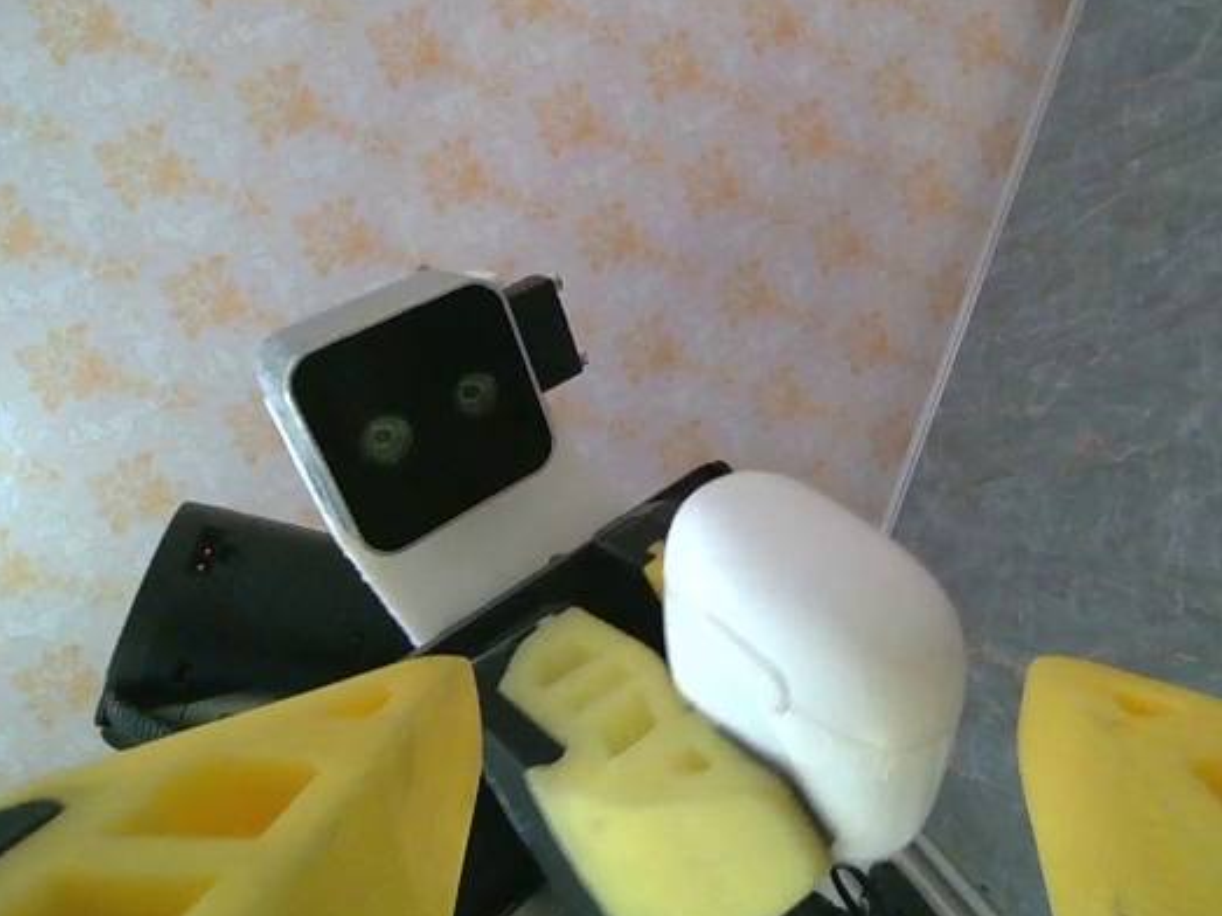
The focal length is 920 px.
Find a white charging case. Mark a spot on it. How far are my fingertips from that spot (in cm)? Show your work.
Where the fingertips would meet: at (751, 700), depth ≈ 9.3 cm
White charging case: at (814, 639), depth ≈ 10.2 cm
Forward = object depth − fingertip depth = 10.2 − 9.3 = 0.9 cm
Right of the fingertips ≈ 0.7 cm
Down from the fingertips ≈ -0.4 cm
Distance = √(forward² + right² + down²) = √(0.9² + 0.7² + (-0.4)²) = 1.2 cm
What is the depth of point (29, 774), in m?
0.621
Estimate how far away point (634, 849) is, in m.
0.114
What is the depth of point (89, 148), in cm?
59.0
